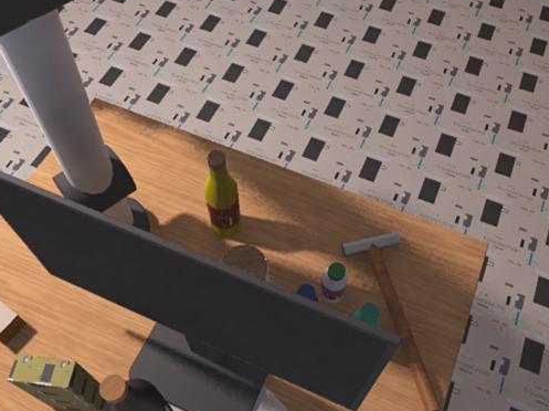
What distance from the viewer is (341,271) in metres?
0.958

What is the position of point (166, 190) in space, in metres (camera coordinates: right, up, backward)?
(-0.224, 0.031, -1.155)

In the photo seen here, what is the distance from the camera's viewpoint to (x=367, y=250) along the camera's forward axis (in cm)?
106.6

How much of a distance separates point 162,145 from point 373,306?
0.593 m

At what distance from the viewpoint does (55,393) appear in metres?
0.826

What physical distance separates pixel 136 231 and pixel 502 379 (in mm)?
1602

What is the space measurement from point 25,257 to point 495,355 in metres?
1.486

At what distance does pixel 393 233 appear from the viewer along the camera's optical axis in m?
1.076

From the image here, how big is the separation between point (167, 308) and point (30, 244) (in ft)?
0.724

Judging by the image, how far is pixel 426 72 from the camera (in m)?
2.495

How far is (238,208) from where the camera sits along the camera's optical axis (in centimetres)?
103.5

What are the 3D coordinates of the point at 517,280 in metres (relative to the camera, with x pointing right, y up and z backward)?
(0.862, -0.264, -1.986)

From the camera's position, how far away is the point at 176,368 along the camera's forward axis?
3.148 ft

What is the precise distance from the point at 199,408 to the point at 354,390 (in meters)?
0.330

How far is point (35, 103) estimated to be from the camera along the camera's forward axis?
685 mm

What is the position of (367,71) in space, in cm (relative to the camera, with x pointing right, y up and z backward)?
(41.6, 60.3, -249.8)

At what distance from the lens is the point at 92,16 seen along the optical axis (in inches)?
105.44
